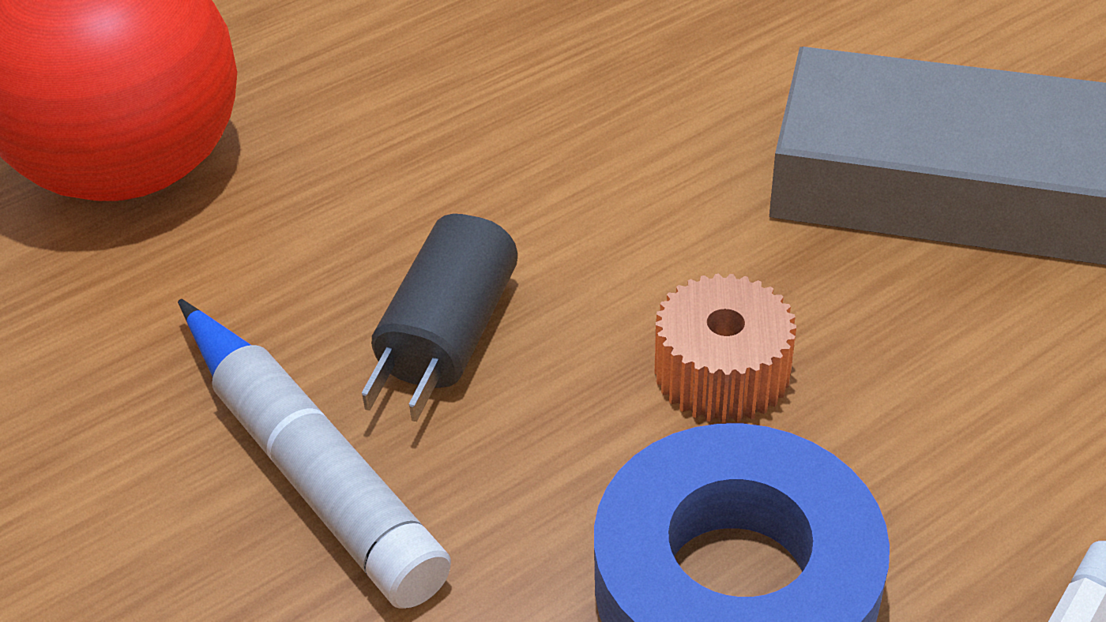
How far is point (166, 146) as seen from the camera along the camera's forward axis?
41.6 centimetres

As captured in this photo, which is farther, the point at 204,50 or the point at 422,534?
the point at 204,50

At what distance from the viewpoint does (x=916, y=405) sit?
1.257 feet

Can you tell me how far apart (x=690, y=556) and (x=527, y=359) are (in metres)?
0.075

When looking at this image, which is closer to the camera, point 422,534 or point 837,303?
point 422,534

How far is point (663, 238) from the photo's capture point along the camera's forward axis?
1.409 feet

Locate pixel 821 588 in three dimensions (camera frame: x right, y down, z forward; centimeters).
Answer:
(5.8, 6.0, 32.3)

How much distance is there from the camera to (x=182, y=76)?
0.411 meters

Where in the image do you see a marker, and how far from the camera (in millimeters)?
(322, 466), 354 millimeters

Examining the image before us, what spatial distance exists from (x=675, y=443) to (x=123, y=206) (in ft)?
0.634

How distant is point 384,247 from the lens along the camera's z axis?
431mm

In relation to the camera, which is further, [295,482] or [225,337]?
[225,337]

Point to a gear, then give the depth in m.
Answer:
[724,347], 0.374 m

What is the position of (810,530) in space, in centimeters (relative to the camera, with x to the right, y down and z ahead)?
(5.8, 4.9, 33.5)

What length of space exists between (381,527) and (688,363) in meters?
0.087

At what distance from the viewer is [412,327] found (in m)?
0.377

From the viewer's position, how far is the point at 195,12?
41.9 cm

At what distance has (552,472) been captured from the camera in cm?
37.1

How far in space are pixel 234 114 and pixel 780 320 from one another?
197 mm
